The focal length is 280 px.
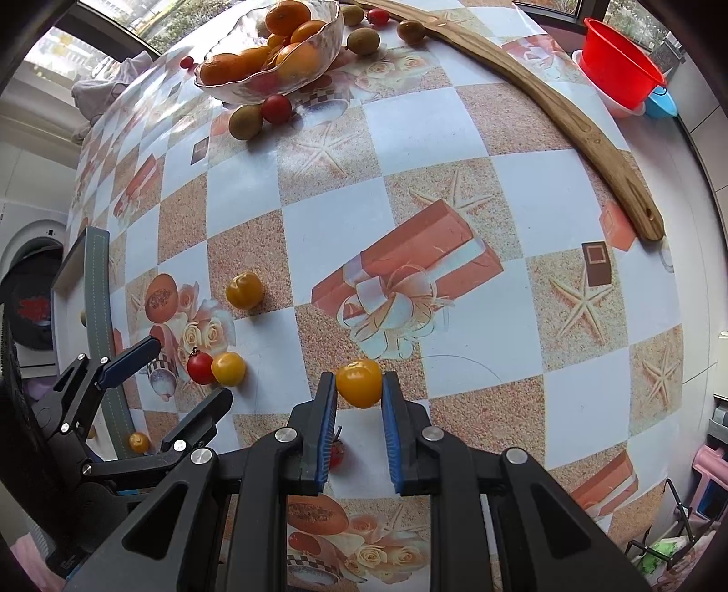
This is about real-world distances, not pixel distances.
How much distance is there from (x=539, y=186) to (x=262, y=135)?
0.195 metres

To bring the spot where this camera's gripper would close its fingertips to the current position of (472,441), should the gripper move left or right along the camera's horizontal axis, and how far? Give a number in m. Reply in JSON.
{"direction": "right", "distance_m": 0.063}

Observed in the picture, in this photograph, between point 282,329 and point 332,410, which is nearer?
point 332,410

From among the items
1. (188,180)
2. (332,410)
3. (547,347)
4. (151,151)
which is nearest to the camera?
(332,410)

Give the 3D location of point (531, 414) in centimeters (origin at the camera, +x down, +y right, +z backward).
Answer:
(5.8, 9.7, -12.6)

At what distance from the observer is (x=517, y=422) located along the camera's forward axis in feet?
0.421

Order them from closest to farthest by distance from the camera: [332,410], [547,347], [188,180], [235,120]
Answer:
[332,410] < [547,347] < [235,120] < [188,180]

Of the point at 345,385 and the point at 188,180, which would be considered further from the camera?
the point at 188,180

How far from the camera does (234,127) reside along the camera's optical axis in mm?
158

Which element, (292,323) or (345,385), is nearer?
(345,385)

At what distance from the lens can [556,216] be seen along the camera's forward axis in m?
0.124

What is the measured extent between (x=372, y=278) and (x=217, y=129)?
200 millimetres

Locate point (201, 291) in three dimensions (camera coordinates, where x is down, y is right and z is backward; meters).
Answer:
(-0.014, -0.114, -0.183)

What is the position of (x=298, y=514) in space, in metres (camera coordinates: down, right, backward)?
(0.146, -0.042, -0.159)

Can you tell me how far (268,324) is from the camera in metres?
0.167

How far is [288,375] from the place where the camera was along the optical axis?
6.41 inches

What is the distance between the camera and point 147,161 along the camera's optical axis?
0.217 meters

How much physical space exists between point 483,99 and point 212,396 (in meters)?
0.254

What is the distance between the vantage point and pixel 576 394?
0.388ft

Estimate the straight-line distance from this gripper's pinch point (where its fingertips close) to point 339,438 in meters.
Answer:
0.048

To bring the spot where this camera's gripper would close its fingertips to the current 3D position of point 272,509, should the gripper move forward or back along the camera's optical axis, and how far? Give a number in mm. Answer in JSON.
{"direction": "back", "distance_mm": 80}

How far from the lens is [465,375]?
0.138 m

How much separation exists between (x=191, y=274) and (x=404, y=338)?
0.532 ft

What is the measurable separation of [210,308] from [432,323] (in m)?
0.148

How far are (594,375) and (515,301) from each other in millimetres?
69

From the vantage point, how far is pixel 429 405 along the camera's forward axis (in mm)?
142

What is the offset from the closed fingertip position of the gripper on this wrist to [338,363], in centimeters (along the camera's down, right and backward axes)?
(-0.7, -1.2, -2.6)
